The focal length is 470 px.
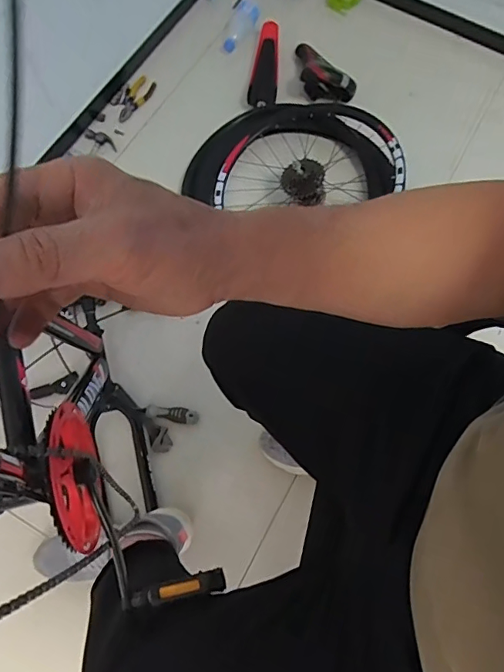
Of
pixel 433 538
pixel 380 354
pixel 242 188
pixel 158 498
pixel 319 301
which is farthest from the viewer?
pixel 242 188

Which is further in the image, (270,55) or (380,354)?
(270,55)

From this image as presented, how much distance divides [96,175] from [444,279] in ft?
0.73

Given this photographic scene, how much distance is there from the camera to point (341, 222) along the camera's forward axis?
0.914ft

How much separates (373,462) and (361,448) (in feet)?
0.06

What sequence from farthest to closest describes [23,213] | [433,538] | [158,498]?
[158,498] > [433,538] > [23,213]

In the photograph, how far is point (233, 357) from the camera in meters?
0.52

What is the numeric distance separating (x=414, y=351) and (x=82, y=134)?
1135 mm

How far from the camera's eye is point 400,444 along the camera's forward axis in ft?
1.53

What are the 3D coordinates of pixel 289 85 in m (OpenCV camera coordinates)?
(0.102, -0.686, 1.281)

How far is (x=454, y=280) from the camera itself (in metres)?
0.31

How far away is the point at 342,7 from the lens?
137.2cm

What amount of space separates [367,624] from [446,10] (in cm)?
158.8

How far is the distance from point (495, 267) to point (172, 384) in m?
0.81

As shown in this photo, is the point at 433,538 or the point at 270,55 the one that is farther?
the point at 270,55

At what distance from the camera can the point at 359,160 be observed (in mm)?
1210

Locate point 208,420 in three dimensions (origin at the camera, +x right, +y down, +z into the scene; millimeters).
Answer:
(-97, 188, 1042)

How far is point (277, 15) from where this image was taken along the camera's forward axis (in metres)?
1.42

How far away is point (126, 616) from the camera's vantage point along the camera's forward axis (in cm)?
51.9

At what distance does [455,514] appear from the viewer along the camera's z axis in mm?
348

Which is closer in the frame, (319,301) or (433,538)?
(319,301)

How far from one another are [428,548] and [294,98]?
1.23 meters

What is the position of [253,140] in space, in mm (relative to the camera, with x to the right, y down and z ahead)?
(3, -505, 1211)
